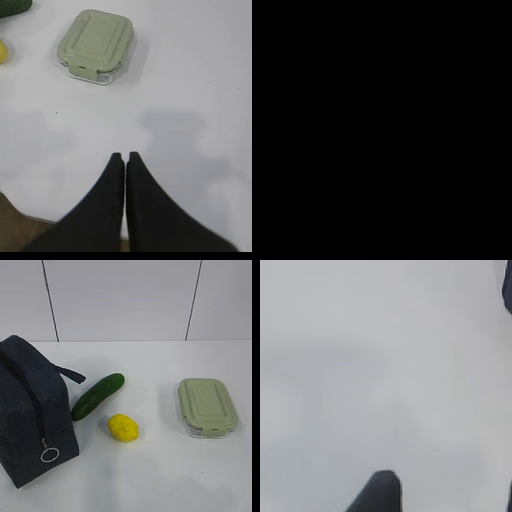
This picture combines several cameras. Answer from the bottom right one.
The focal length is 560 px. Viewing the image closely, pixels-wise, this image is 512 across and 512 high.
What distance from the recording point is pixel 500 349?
1.012 feet

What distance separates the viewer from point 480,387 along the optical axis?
29.3cm

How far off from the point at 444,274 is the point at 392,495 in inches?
10.34

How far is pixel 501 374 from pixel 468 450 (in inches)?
2.03

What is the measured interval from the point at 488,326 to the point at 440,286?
4.3cm

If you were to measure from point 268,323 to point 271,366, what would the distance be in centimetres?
3.3

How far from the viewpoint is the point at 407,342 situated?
12.39 inches

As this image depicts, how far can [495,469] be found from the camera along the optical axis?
26.3 cm

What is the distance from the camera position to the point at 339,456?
0.895 ft

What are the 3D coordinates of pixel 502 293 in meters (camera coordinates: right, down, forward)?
(0.068, -0.054, 0.322)

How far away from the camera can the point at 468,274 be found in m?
0.35

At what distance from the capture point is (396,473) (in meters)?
0.27

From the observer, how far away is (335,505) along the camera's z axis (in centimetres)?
25.8

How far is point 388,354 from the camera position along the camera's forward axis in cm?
31.0

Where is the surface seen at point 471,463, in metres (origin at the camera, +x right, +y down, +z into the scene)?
(0.041, 0.037, 0.266)

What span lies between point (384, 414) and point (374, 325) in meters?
0.06

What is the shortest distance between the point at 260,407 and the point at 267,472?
1.50 inches

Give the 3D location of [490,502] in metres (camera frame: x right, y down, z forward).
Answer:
(0.048, 0.053, 0.253)
